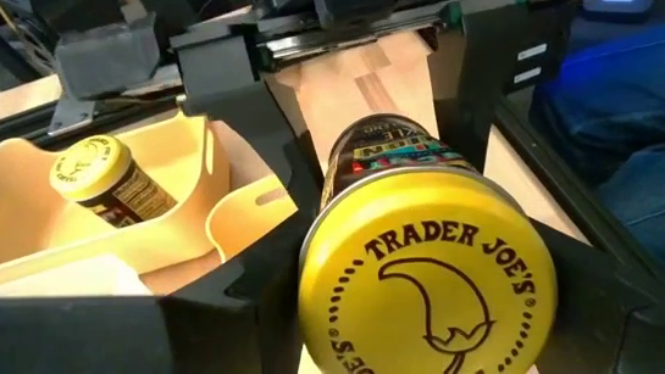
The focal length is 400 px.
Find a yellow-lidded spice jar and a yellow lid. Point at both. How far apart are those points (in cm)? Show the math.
Yellow-lidded spice jar: at (99, 179), depth ~ 25.8 cm
Yellow lid: at (427, 284), depth ~ 6.9 cm
Offset in the image plane ~ 18.5 cm
Depth offset = 25.8 - 6.9 = 18.9 cm
Total distance = sqrt(offset in the image plane**2 + depth offset**2) = sqrt(18.5**2 + 18.9**2) = 26.4 cm
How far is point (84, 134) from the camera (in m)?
0.448
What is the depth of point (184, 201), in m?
0.270
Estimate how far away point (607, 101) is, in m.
0.489
